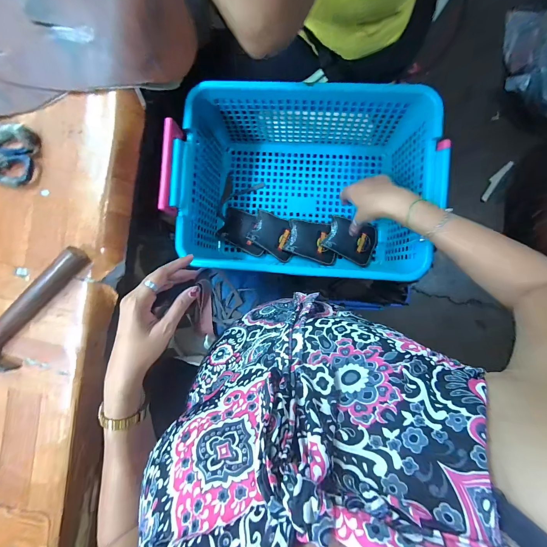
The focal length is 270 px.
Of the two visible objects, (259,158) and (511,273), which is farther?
(259,158)

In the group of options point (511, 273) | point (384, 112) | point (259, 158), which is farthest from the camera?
point (259, 158)

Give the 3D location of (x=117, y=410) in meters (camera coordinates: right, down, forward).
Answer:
(-0.172, 0.151, 0.298)

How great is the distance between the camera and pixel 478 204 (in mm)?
1079

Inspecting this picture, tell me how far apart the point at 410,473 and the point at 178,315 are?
0.880 ft

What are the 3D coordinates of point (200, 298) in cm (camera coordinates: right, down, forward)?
(-14.9, 5.1, 55.1)

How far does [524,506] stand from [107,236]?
1.556 feet

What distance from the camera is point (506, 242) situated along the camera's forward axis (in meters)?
0.348

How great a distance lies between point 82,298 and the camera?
1.285 ft

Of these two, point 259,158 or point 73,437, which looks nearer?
point 73,437

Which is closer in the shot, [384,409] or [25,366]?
[384,409]

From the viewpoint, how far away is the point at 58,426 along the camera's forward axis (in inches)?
15.23

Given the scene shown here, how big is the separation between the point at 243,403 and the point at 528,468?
186 millimetres

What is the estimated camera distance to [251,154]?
0.614m

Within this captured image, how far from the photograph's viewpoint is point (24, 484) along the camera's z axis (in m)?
0.383

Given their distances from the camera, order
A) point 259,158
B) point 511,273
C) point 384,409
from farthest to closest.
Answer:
point 259,158
point 511,273
point 384,409

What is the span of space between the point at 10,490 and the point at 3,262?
32.5 cm

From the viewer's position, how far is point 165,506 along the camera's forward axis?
0.202m

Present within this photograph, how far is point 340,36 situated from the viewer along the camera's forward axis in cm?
49.1

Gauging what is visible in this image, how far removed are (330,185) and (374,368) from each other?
477mm

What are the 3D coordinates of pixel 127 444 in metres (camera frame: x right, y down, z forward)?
(-0.167, 0.196, 0.311)

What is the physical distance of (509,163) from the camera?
3.416 ft

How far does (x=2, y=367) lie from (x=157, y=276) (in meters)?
0.283
